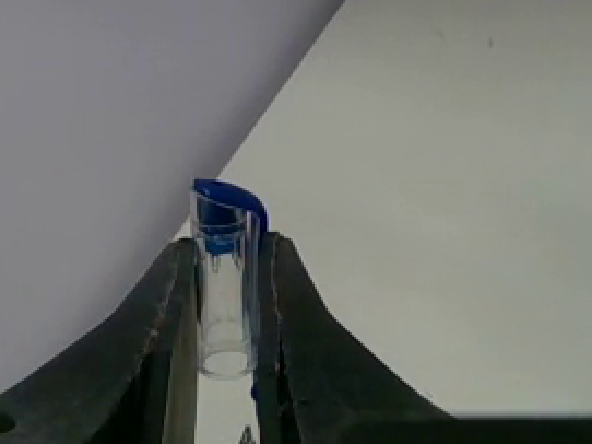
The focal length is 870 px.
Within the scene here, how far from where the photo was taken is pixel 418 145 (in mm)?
619

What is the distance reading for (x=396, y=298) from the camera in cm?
55.2

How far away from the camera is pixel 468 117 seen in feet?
1.990

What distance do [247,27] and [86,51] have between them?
0.151 metres

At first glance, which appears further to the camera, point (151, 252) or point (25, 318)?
point (151, 252)

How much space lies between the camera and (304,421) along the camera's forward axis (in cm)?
7.5

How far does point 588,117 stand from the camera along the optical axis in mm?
548

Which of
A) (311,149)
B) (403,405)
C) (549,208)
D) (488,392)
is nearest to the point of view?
(403,405)

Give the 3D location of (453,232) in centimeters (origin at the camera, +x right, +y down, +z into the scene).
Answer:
(9.9, 0.6, 55.6)

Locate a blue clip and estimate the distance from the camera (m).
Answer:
[228, 261], 0.148 m

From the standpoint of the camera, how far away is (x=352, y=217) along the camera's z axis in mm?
614

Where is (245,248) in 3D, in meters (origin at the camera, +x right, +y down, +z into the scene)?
(-0.009, 0.004, 0.148)

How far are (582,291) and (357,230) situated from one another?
0.170m

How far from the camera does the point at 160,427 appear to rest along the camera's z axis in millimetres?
89

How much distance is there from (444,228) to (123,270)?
281 millimetres

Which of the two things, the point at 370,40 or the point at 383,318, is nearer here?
the point at 383,318

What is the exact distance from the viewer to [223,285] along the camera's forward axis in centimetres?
14.8

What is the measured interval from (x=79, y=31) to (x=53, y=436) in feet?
1.972
